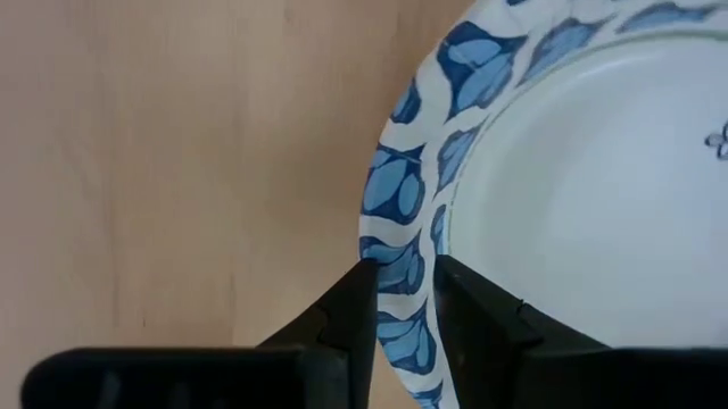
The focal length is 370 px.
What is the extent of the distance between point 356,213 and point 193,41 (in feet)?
0.260

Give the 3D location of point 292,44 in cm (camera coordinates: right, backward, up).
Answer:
(-2.5, -12.1, 5.4)

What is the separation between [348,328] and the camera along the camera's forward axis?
0.064 metres

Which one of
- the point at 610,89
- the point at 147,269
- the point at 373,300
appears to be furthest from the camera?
the point at 147,269

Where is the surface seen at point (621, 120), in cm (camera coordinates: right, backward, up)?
(8.6, -12.3, 3.0)

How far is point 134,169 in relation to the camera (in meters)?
0.129

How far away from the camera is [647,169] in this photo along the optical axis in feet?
0.425

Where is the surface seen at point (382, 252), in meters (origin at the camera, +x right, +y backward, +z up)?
(0.004, -0.097, -0.011)

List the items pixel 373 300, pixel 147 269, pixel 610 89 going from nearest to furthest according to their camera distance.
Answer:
1. pixel 373 300
2. pixel 610 89
3. pixel 147 269

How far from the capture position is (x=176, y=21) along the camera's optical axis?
0.381ft

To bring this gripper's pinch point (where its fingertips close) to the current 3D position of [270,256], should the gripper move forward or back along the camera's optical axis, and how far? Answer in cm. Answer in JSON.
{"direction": "forward", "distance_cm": 3.3}

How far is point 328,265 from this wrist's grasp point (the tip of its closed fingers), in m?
0.044

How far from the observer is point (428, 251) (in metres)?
0.110

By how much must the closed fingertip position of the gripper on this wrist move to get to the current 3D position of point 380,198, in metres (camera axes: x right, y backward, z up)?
(-0.007, 0.017, 0.022)

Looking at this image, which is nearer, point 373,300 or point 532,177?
point 373,300

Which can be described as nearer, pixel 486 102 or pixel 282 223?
pixel 486 102

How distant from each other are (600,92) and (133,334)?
0.194m

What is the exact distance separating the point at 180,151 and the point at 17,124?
0.052m

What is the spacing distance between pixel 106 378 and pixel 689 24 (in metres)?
0.157

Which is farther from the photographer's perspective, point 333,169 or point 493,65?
point 333,169

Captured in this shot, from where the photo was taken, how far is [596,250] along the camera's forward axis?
0.138 m

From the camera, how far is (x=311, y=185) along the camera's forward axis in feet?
0.444

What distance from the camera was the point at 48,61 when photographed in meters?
0.117

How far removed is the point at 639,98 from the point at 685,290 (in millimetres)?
79

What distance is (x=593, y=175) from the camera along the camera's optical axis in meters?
0.129

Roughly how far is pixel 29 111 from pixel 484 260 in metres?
0.163

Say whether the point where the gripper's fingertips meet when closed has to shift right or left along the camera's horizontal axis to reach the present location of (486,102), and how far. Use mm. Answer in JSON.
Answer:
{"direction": "right", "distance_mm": 23}
